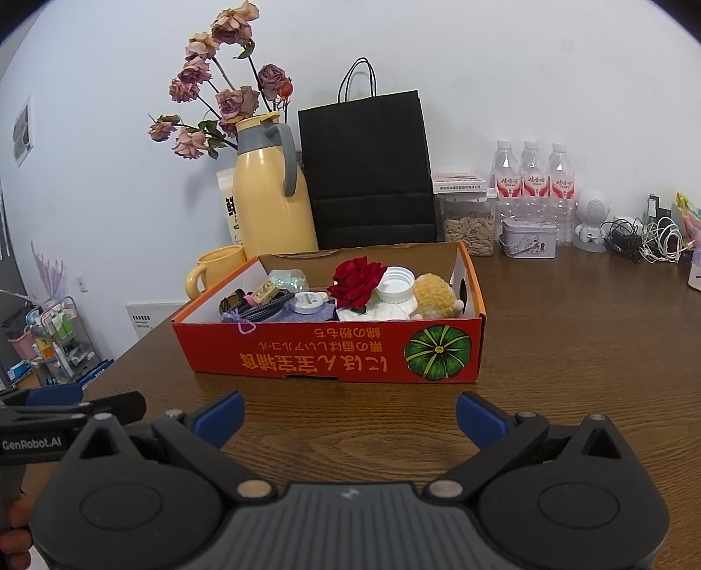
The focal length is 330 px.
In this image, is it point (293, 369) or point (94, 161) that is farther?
point (94, 161)

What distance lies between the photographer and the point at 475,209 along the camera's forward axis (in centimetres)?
55.0

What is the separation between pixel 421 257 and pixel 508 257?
0.226 meters

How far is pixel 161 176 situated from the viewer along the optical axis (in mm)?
834

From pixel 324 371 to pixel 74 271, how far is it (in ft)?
5.485

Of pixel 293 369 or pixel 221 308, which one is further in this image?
pixel 221 308

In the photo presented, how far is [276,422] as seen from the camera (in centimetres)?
27.8

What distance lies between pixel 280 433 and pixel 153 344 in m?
0.325

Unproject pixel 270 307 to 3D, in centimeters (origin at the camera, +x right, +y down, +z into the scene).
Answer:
(-9.2, -1.0, 36.2)

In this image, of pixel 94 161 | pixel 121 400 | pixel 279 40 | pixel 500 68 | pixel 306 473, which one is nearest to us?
pixel 121 400

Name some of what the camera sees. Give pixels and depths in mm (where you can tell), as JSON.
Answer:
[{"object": "yellow plush", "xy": [433, 294], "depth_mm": 353}, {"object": "seed jar", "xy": [466, 219], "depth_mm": 564}, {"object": "purple pouch", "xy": [285, 315]}, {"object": "white lid", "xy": [396, 284], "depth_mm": 315}]

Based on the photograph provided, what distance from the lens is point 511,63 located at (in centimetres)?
47.8

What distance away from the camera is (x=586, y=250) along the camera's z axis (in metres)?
0.563

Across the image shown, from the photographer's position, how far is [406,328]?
0.879 ft

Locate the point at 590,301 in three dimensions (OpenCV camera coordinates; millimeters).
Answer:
(346, -21, 380)

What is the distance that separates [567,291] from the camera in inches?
16.49

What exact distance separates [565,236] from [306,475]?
69.2 cm

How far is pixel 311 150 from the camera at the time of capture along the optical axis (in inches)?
23.75
